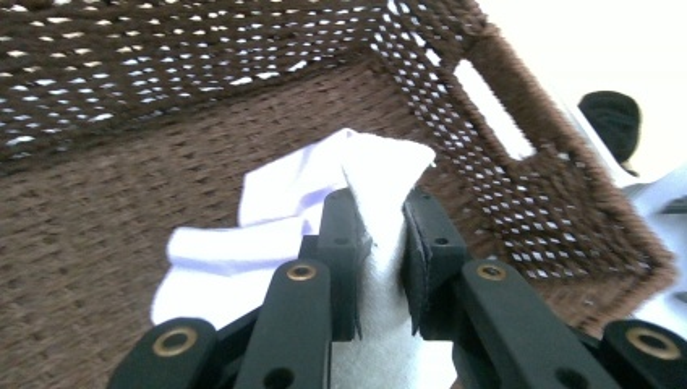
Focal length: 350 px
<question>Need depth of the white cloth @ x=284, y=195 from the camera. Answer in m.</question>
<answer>0.244 m</answer>
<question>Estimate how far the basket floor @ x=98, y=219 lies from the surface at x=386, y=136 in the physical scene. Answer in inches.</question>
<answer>8.9 in</answer>
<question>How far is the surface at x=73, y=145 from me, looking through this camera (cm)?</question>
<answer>24.8 cm</answer>
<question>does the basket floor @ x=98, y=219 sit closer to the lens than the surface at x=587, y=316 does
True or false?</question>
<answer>false</answer>
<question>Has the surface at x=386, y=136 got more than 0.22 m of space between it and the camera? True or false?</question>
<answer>true</answer>
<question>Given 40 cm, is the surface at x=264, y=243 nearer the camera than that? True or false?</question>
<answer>true</answer>
